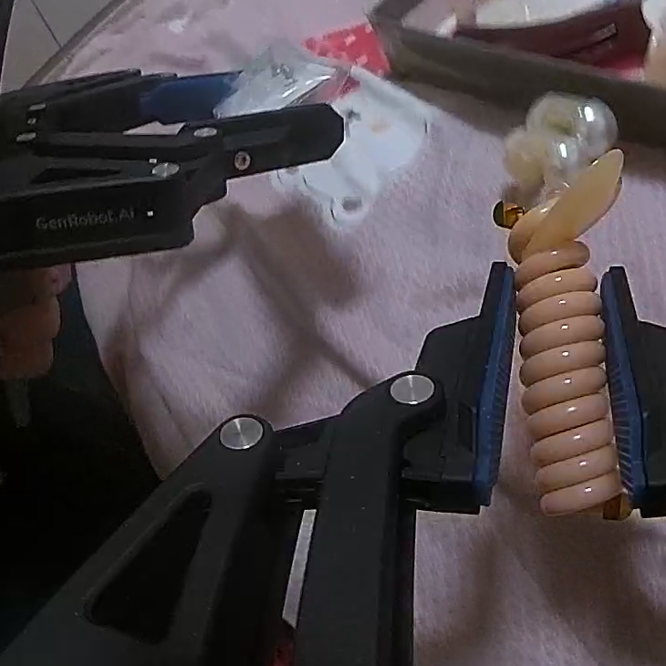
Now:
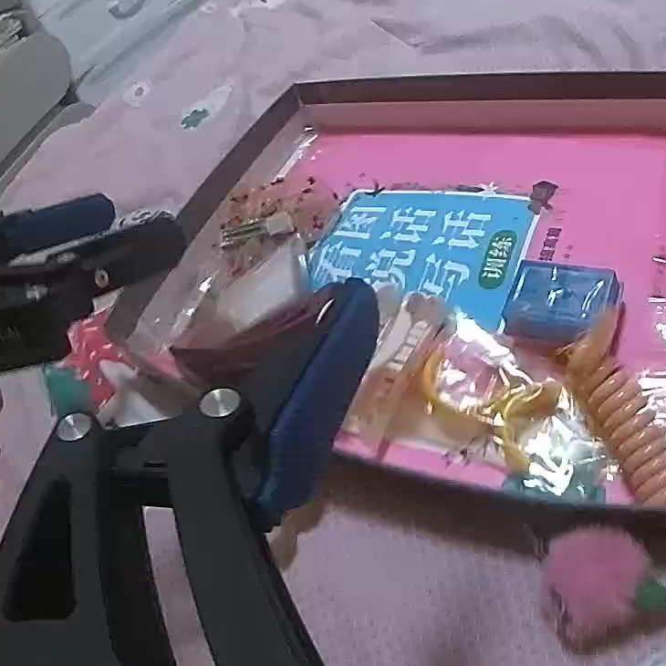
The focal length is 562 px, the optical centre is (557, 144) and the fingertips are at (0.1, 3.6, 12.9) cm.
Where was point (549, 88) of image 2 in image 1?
out of view
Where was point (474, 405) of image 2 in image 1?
out of view
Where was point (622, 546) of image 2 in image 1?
out of view
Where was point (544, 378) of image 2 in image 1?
out of view
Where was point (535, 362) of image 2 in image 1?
out of view
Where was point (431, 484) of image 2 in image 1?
out of view
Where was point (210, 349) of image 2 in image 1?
[507, 28]
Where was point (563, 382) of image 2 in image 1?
out of view
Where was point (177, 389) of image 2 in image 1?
[471, 54]
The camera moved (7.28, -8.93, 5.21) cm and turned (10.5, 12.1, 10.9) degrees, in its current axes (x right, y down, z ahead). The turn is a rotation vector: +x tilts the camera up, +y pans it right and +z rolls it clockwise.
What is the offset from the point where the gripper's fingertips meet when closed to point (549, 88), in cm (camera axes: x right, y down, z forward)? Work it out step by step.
Same point in image 1: out of view, so can't triangulate
Depth ≈ 32.7 cm
Right of the camera = (x - centre x) * depth / focal length = (549 - 557) * 32.7 / 562 = -0.5 cm
Down from the camera = (y - centre y) * depth / focal length = (88 - 144) * 32.7 / 562 = -3.3 cm
From the fingertips = (right, down, depth) - fingertips = (-0.5, -3.3, 32.7) - (0.1, 3.6, 12.9) = (-0.6, -6.9, 19.8) cm
Between the fingers? no
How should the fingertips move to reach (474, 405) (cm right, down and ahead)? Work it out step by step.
Same point in image 1: out of view, so can't triangulate
Depth ≈ 19.1 cm
Right of the camera ≈ -3.1 cm
Down from the camera ≈ 9.7 cm
From the fingertips = (right, down, depth) - fingertips = (-3.1, 9.7, 19.1) - (0.1, 3.6, 12.9) = (-3.2, 6.1, 6.2) cm
Between the fingers? no
